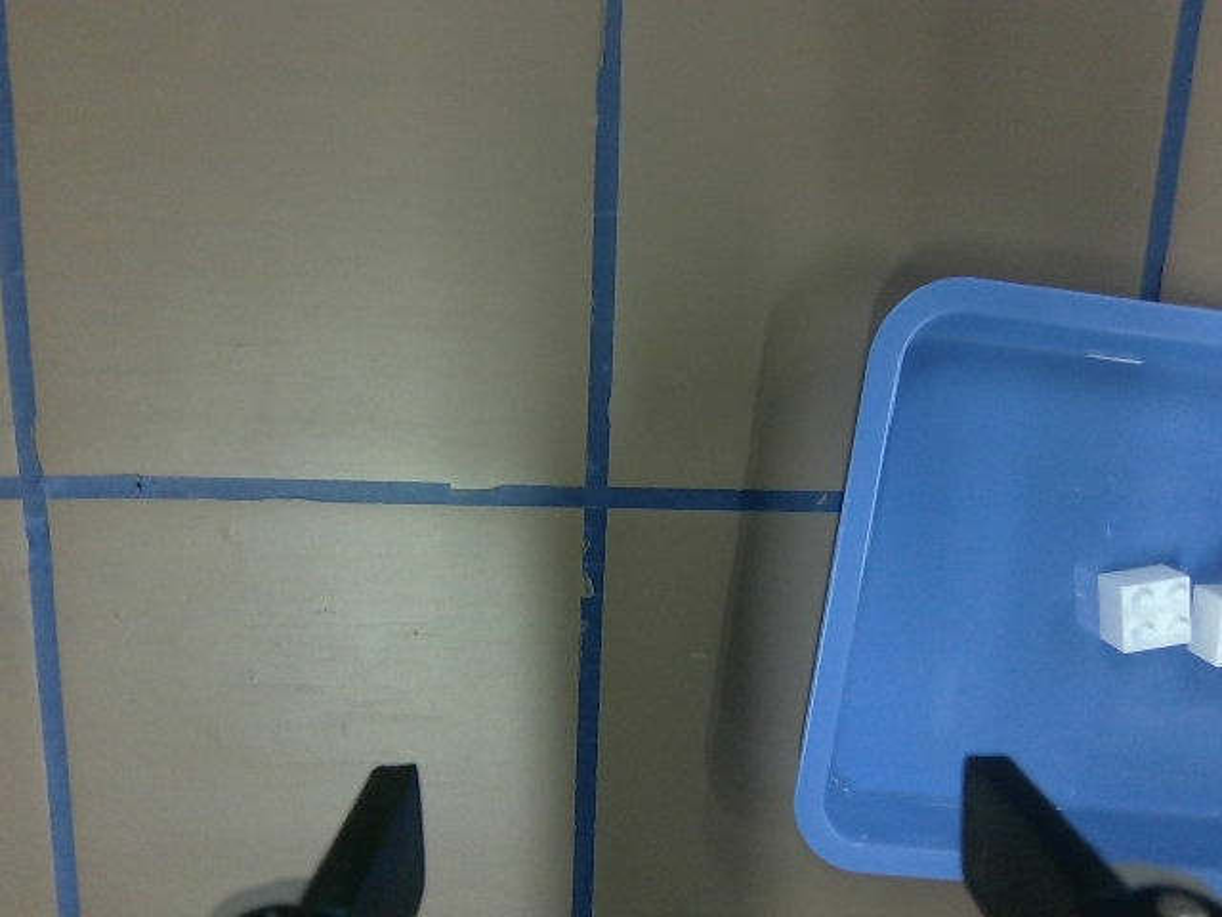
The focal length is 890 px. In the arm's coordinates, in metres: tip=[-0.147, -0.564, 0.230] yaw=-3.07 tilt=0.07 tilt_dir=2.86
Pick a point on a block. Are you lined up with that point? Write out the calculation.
Block: pixel (1148, 600)
Spot straight below the gripper: (615, 520)
Gap right in the picture ~ 0.236 m
Gap up in the picture ~ -0.041 m
Picture right, in the arm's axes = (cos(yaw), sin(yaw)) = (cos(-3.07), sin(-3.07)) = (-0.997, -0.072)
Picture up, in the arm's axes = (-sin(yaw), cos(yaw)) = (0.072, -0.997)
Move = gap right * picture right + gap up * picture up = 0.236 * (-0.997, -0.072) + (-0.041) * (0.072, -0.997) = (-0.238, 0.024) m
Goal = tip + move = (-0.147, -0.564) + (-0.238, 0.024) = (-0.385, -0.540) m
Distance to move = sqrt((-0.238)**2 + 0.024**2) = 0.239 m
Lined up (within 0.02 m)? 0.239 >= 0.02, so no
